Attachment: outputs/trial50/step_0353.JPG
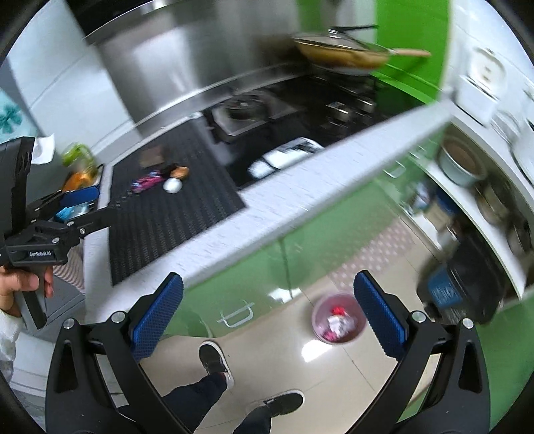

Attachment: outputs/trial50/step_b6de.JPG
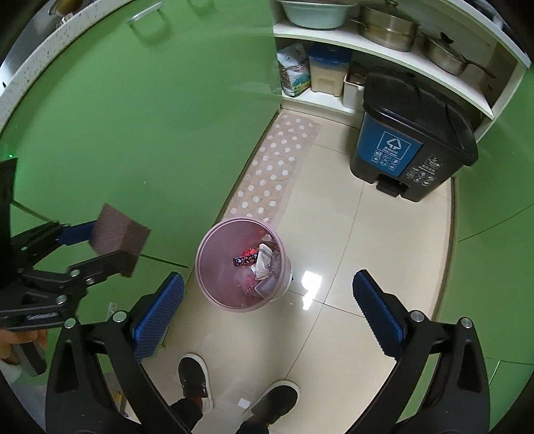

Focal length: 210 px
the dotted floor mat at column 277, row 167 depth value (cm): 82.5
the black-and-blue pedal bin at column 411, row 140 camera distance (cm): 44.2
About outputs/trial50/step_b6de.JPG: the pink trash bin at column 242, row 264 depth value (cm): 59.9
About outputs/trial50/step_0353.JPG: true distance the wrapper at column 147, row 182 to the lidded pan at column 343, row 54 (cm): 60.4
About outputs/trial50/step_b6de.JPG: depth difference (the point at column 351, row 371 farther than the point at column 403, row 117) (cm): 12.5
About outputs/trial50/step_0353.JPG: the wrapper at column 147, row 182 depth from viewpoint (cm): 39.8
